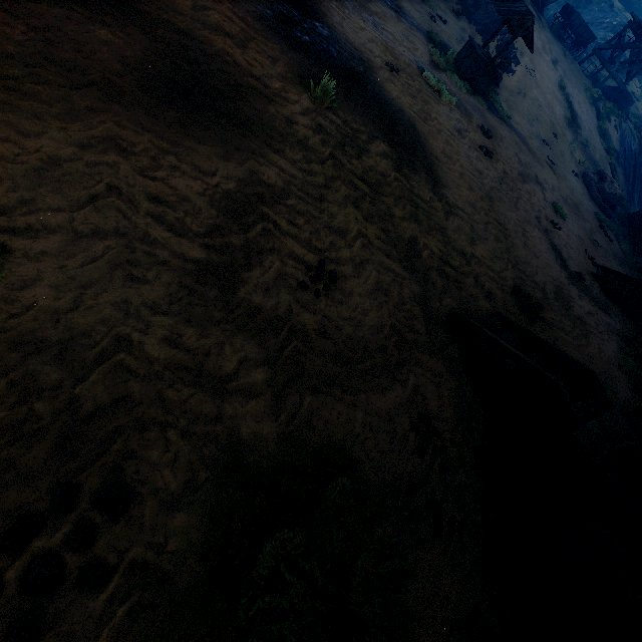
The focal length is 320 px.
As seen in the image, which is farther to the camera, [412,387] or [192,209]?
[412,387]

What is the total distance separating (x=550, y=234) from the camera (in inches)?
368

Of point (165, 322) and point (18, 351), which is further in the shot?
point (165, 322)

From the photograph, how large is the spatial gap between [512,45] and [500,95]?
5.87 metres

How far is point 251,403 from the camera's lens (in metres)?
2.58

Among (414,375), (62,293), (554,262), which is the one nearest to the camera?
(62,293)

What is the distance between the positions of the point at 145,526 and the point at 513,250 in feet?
26.2

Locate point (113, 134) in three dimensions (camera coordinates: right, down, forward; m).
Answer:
(-1.93, -1.73, 2.99)

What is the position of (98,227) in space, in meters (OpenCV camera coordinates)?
(-1.76, -0.74, 2.55)

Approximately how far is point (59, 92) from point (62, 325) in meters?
2.27

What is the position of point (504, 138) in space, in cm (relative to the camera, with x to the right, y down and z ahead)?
(625, -622, 1096)

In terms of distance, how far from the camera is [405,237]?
4.95 metres

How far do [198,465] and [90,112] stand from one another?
3.28 m

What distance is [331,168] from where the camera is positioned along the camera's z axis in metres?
4.61

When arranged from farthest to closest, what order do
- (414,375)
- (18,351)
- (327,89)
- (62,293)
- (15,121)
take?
(327,89) → (414,375) → (15,121) → (62,293) → (18,351)

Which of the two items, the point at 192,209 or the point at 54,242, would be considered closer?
the point at 54,242

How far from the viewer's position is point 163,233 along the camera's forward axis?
109 inches

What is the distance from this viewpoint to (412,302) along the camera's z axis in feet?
14.2

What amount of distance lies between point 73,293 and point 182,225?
1.08 meters

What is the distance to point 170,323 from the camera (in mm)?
2502

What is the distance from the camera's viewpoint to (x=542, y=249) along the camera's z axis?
8312mm

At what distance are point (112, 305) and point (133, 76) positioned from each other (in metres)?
2.76

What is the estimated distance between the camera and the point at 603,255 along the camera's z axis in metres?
11.8
